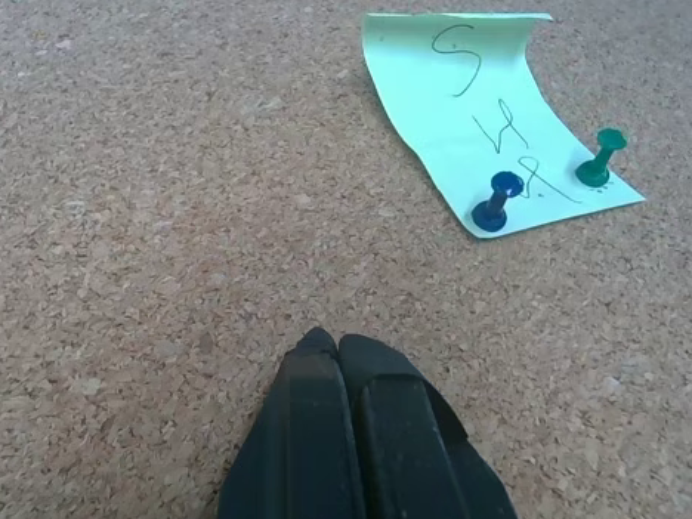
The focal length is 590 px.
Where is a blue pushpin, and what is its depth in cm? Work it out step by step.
Pixel: (497, 201)
Edge pixels: (482, 228), (514, 175)
Apparent span = sqrt((514 - 482)^2 + (228 - 175)^2) = 62 px
Physical span: about 1.3 cm
Depth = focal length * physical span / apparent span = 590 * 1.3 / 62 = 12.4 cm
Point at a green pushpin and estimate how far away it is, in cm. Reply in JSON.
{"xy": [602, 157], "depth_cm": 13.9}
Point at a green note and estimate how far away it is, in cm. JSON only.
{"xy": [482, 117], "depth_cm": 15.6}
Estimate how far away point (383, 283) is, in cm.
11.9
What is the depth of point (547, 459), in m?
0.100
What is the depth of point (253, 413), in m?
0.099
